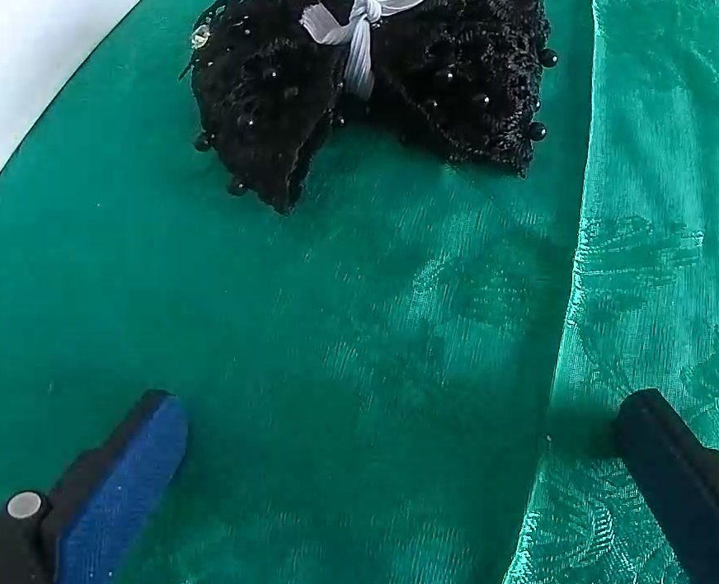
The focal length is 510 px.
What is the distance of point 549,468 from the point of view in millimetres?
103

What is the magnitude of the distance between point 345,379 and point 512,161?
0.254ft

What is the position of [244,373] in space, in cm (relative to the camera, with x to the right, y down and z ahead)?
(-2.8, 2.0, 11.9)

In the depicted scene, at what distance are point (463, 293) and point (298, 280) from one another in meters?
0.042

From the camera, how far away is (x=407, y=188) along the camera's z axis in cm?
13.9

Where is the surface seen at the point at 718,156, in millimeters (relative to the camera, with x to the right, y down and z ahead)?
(123, -44, 137)

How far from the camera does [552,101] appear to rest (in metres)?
0.152

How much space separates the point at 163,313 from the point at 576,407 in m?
0.106

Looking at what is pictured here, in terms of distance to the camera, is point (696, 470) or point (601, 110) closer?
point (696, 470)

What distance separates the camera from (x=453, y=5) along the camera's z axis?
0.389 ft

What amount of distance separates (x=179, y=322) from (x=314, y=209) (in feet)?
0.157

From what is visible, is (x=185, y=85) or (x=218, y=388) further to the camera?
(x=185, y=85)

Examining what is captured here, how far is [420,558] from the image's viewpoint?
0.098m

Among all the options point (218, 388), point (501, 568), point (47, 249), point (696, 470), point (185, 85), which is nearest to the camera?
point (696, 470)

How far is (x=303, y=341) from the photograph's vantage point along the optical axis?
12.2 centimetres

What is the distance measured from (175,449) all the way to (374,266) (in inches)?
2.62

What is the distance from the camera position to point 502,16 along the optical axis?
4.69 inches

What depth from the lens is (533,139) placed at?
0.137 metres

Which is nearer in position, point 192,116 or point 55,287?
point 55,287

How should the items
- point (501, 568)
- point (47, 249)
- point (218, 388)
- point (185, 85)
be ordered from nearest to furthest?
point (501, 568) → point (218, 388) → point (47, 249) → point (185, 85)

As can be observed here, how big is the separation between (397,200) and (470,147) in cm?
2.6

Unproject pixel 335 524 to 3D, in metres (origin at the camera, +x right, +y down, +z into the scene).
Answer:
(-0.006, 0.050, 0.102)

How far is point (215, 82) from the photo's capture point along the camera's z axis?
13.6 cm
